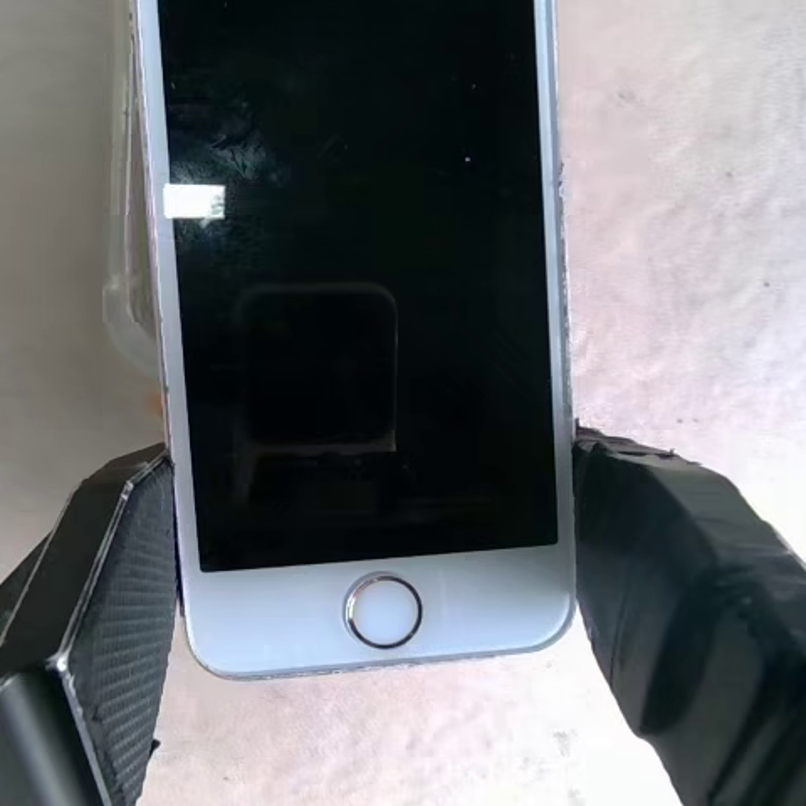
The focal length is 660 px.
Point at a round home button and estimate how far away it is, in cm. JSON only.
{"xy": [382, 612], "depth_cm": 8.9}
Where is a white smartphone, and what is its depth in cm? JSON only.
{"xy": [348, 160], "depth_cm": 8.6}
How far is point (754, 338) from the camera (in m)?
0.12
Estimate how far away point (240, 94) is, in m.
0.09
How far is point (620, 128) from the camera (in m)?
0.11
